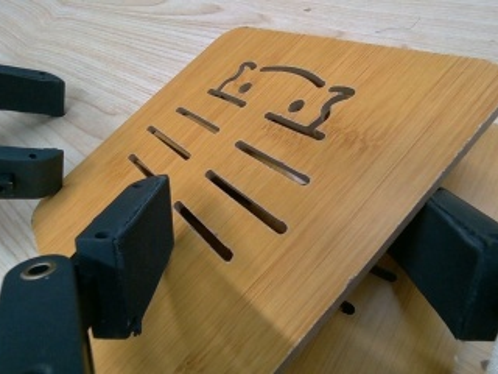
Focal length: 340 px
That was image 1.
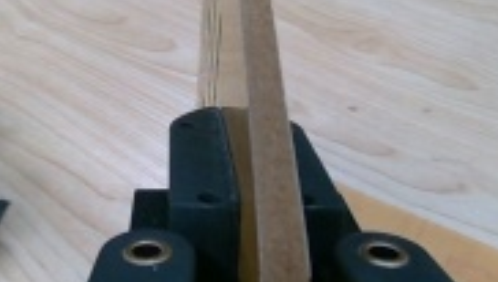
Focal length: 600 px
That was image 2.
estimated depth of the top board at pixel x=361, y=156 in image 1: 3.7 in.
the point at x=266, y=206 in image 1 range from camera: 3.9 in.
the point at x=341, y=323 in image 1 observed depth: 4.0 in.
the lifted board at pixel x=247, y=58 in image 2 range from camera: 3.4 in.
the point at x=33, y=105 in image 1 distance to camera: 7.5 in.
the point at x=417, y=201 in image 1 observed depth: 2.8 in.
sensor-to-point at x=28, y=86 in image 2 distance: 12.6 in.
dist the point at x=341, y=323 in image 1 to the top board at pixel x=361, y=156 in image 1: 2.0 in.
